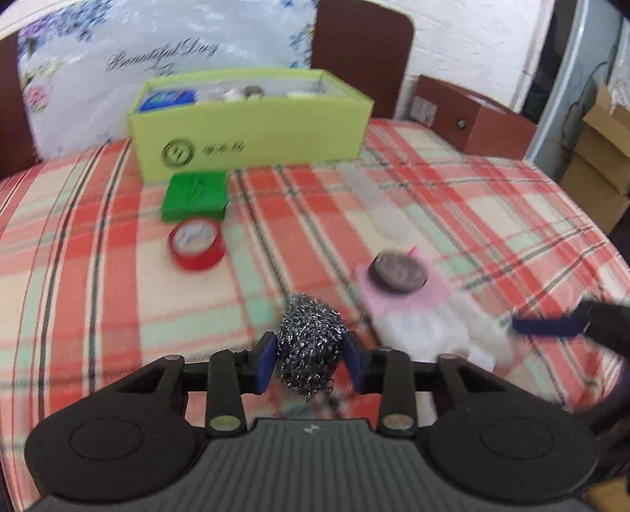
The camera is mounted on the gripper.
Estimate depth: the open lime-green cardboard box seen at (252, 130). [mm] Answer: Maybe 291 mm.
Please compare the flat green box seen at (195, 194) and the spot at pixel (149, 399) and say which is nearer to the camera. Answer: It's the spot at pixel (149, 399).
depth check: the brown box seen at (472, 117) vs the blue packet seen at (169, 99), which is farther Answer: Farther: the brown box
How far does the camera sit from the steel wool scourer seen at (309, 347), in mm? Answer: It's about 136 mm away.
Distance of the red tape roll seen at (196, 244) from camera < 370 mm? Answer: yep
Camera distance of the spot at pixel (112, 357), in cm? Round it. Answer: Roughly 16 cm from the viewpoint.
